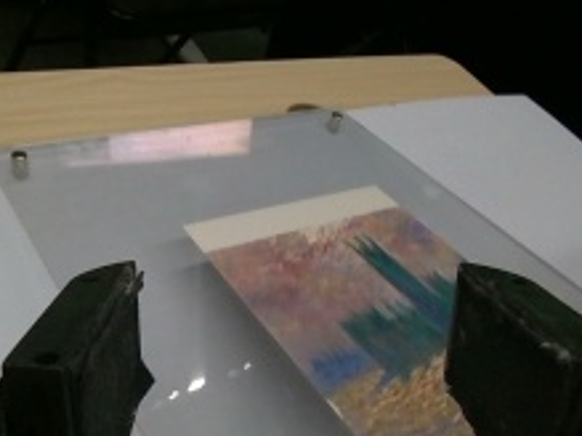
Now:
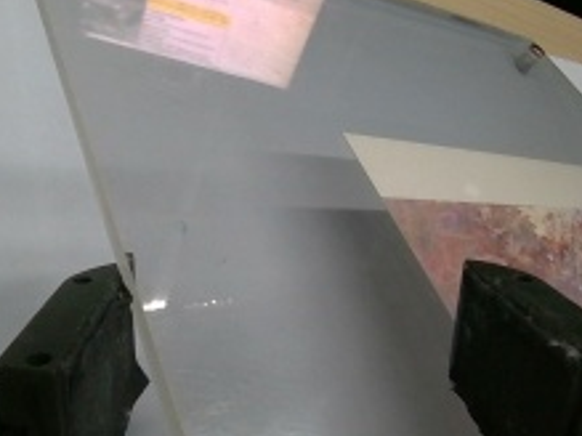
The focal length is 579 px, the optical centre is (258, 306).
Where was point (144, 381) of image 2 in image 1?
on the gripper
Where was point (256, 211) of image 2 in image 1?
[155, 278]
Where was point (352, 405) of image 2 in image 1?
[226, 361]
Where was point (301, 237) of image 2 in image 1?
[184, 284]
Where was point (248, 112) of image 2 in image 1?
[142, 226]
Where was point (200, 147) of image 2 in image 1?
[117, 254]
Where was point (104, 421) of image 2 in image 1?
on the gripper
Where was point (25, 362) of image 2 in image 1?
on the gripper
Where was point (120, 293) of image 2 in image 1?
on the gripper
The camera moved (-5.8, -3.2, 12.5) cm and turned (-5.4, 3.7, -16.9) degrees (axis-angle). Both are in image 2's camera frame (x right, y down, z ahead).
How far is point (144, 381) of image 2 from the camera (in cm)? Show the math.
Same point in image 1: it moves with the camera, so can't triangulate
Depth ≈ 10.4 cm
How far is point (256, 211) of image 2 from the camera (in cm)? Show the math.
Same point in image 1: (155, 278)
Lens distortion: small
With the camera's turn undone = (155, 278) rotated by (5.4, -3.7, 16.9) degrees = (136, 188)
Disparity in x = 136 - 256 = -120 px
Pixels from centre = 136 - 258 = -122 px
Depth = (focal length * move right - pixels from centre * move ahead) / disparity = (579 * (-5.8) - (-122) * 12.5) / (-120) = (-3358.2 - (-1525)) / (-120) = -1833.2 / (-120) = 15.3 cm
